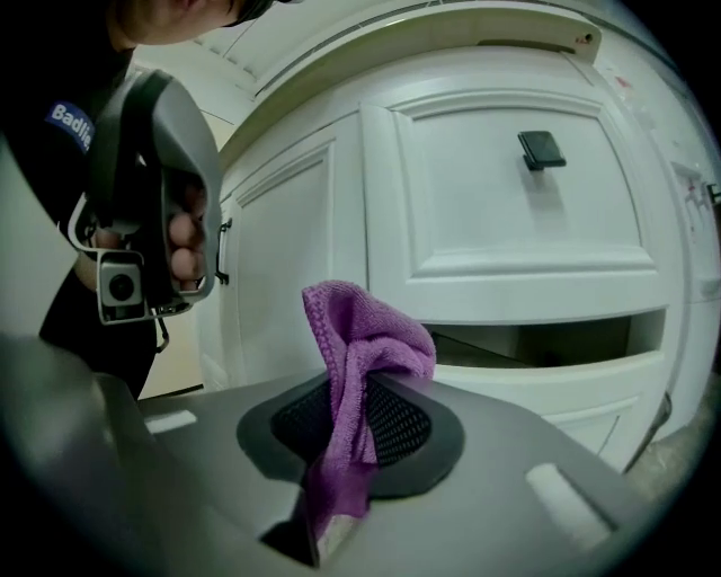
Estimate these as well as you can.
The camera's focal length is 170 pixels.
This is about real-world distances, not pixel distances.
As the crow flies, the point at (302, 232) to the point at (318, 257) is 3.9 cm.
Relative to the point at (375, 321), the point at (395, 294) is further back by 2.4 cm.
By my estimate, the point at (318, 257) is 16.9 cm from the camera.
